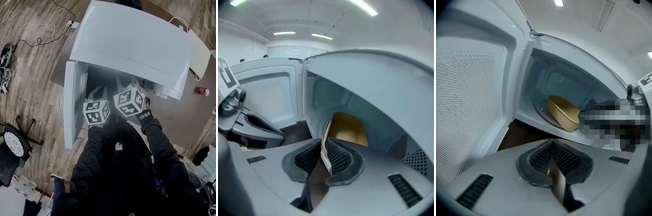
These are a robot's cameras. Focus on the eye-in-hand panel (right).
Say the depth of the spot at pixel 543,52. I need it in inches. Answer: 4.1 inches.
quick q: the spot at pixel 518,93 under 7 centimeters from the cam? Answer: No.
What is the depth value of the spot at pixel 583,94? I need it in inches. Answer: 13.8 inches.
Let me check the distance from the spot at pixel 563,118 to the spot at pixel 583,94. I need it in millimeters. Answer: 276 millimeters.
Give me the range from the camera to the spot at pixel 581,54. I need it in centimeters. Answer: 8.4 centimeters.
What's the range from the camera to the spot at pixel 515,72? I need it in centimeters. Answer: 11.5 centimeters.
